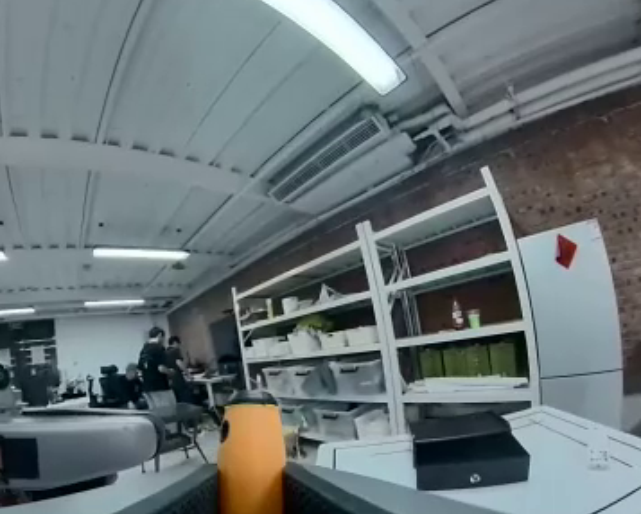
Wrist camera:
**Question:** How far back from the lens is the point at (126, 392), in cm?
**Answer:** 306 centimeters.

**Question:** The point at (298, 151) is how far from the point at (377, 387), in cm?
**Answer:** 229 centimeters.

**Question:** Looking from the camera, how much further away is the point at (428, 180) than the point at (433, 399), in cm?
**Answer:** 95 centimeters.

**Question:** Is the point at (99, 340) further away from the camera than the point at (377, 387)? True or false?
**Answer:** True.

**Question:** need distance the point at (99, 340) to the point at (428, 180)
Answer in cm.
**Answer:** 576 centimeters.

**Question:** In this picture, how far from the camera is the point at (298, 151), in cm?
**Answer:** 276 centimeters.

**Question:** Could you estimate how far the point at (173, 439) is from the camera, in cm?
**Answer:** 198 centimeters.

